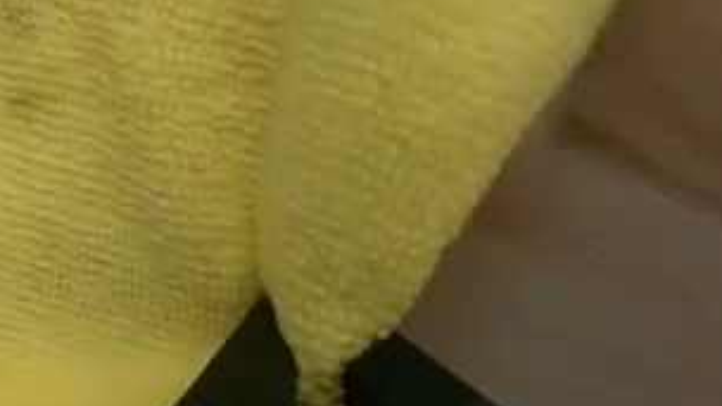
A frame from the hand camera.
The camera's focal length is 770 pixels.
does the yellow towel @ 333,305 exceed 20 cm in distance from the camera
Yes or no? no
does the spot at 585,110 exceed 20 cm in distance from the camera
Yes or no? no
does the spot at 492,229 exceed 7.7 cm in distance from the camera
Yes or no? yes
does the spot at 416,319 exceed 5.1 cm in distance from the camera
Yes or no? yes
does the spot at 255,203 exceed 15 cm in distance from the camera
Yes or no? no
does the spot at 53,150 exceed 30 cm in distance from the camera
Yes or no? no
